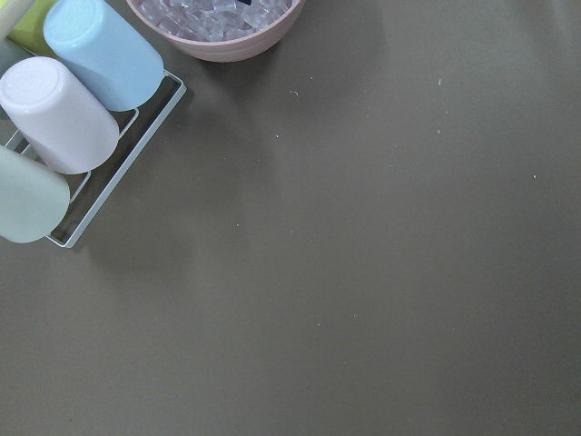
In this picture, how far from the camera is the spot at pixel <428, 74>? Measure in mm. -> I'd estimate 480 mm.
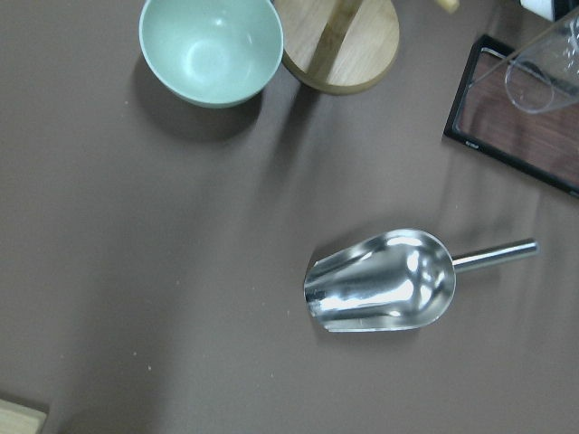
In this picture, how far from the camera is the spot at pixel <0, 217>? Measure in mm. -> I'd estimate 393 mm.
